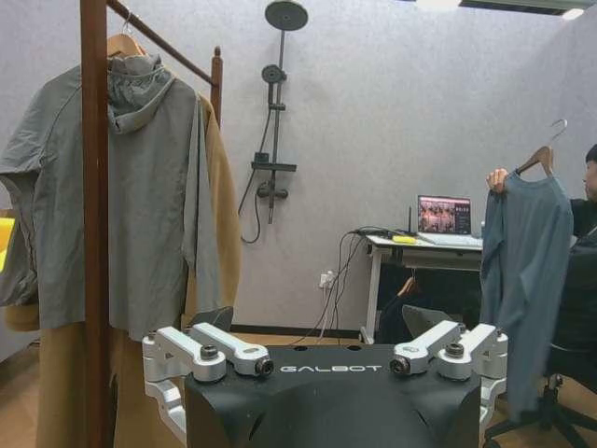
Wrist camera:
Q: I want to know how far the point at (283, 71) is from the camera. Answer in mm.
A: 2120 mm
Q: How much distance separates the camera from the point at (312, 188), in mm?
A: 2358 mm
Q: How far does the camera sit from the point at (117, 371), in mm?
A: 960 mm
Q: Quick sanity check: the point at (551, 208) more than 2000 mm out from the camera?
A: no
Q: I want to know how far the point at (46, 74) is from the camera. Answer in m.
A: 2.194 m
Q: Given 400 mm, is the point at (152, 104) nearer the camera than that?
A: no
